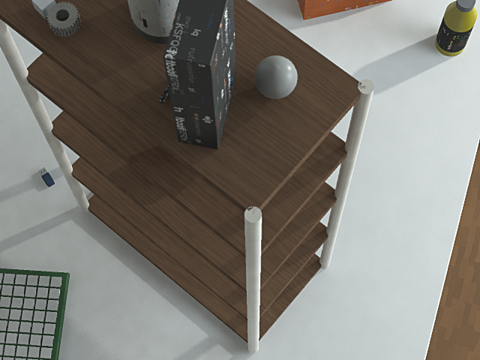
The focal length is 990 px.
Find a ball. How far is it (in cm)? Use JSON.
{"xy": [275, 77], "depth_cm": 96.0}
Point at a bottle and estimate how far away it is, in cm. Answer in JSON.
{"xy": [456, 27], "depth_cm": 164.0}
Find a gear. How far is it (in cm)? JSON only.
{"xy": [61, 13], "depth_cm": 102.6}
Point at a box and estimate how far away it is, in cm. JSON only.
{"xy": [201, 69], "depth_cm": 82.1}
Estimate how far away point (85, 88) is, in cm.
117.8
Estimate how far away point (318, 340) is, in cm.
155.5
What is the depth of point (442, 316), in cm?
247.4
